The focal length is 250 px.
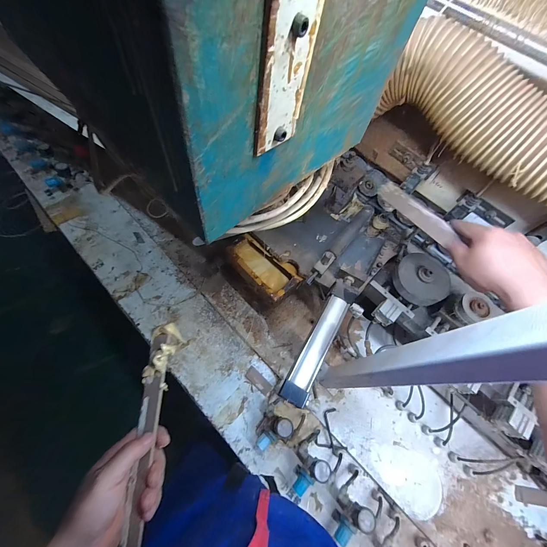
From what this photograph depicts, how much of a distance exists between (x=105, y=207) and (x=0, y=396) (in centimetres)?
106.3

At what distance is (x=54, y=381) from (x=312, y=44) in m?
1.86

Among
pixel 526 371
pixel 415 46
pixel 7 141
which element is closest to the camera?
pixel 526 371

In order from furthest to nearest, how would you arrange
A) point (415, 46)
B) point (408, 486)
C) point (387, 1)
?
point (408, 486), point (415, 46), point (387, 1)

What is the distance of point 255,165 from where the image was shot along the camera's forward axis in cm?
22.8

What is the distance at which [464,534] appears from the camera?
583 millimetres

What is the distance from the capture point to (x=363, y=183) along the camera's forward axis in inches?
25.75

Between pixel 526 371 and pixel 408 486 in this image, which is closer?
pixel 526 371

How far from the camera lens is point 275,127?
0.682ft

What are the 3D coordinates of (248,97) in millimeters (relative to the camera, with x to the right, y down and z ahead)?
(-17, -119, 170)

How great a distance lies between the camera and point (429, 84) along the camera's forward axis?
37.6 cm

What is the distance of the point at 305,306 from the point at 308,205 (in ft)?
1.53

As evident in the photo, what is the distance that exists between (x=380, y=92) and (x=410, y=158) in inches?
11.15

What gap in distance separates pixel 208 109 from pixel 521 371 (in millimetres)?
277

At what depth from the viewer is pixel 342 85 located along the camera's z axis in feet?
0.80

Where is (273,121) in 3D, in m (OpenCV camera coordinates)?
(0.000, -0.121, 0.202)

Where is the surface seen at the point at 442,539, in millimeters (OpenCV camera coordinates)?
(389, 610, 580)

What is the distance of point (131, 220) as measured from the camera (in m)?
0.90

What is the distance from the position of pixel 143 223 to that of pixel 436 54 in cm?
87.5

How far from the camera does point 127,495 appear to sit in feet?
1.06

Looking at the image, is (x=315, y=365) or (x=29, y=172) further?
(x=29, y=172)

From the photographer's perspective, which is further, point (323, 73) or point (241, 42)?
point (323, 73)

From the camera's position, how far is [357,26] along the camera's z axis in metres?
0.20
